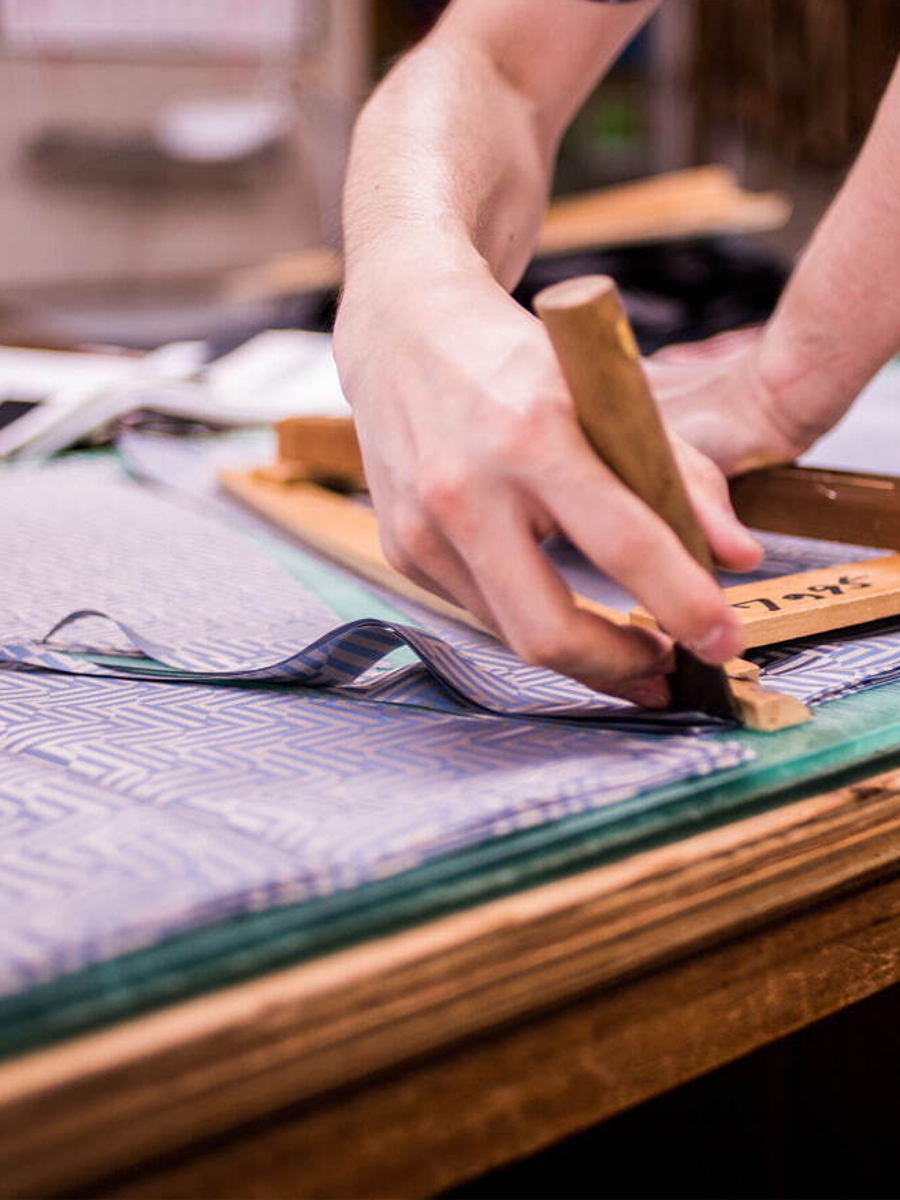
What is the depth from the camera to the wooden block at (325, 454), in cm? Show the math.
Edge pixels: (276, 454), (360, 454)
Physical size across the line of sight ≈ 4.9 cm
Size in the image = 360 - 276 = 84 px
Focal length ≈ 1540 px
Distance from the camera = focal length * physical size / size in the image = 1540 * 4.9 / 84 = 89.8 cm
